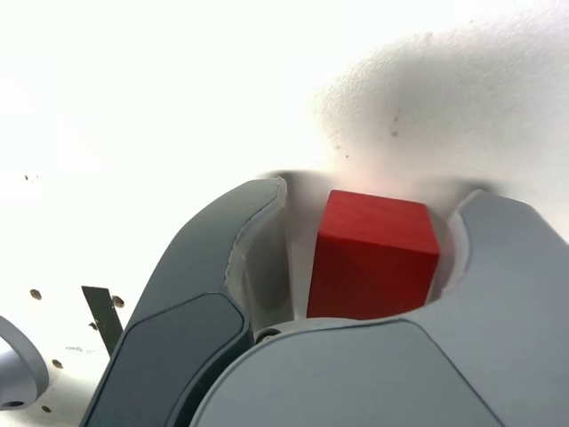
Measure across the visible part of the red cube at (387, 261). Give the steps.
True size: about 3.9 cm
Opposite edges: (316, 252), (434, 268)
Apparent size = sqrt((434 - 316)^2 + (268 - 252)^2) = 119 px
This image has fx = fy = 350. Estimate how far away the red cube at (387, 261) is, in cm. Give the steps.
Distance = focal length * true size / apparent size = 350 * 3.9 / 119 = 11.5 cm
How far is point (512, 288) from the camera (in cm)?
6.6
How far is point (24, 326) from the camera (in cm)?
24.7
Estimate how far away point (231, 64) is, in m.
0.136
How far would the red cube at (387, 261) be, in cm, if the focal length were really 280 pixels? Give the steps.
Distance = focal length * true size / apparent size = 280 * 3.9 / 119 = 9.2 cm
